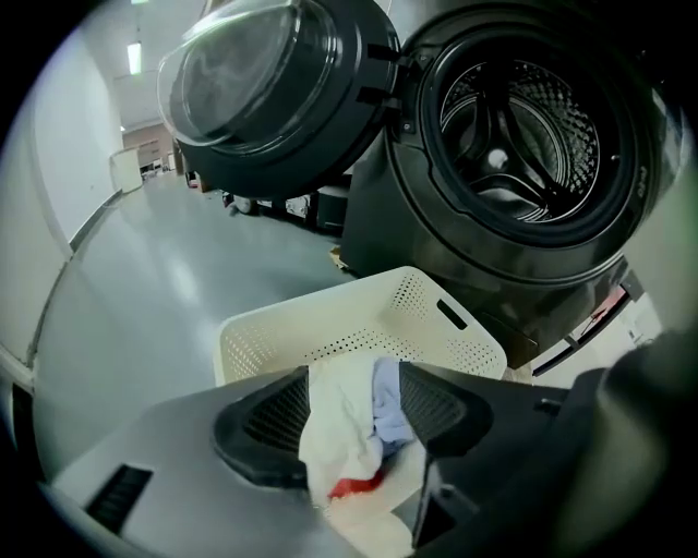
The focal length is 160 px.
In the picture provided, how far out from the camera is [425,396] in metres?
0.075

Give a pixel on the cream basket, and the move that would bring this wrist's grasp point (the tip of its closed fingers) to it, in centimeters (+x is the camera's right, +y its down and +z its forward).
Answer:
(328, 332), offset (-5.2, 4.3, 18.6)

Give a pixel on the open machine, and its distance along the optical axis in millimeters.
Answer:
(436, 241), 286 millimeters

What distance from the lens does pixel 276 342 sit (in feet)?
0.745

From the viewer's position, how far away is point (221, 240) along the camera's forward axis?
569mm

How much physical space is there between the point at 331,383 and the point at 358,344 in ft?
0.319

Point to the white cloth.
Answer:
(340,431)

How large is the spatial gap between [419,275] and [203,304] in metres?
0.550

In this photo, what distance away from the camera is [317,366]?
0.288 meters

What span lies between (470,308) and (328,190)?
0.560 meters

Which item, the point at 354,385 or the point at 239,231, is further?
the point at 239,231

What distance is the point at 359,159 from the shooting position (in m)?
0.298

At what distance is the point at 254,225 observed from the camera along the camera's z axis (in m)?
0.683

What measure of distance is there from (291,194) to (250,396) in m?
0.355

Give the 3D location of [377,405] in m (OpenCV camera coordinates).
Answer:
(0.044, 0.215, 0.241)

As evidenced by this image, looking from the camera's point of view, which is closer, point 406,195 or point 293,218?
point 406,195

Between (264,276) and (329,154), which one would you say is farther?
(264,276)

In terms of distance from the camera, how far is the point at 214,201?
853 mm

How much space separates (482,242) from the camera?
0.805 feet

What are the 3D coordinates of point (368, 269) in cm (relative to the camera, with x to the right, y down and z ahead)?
(4.3, -3.1, 44.4)
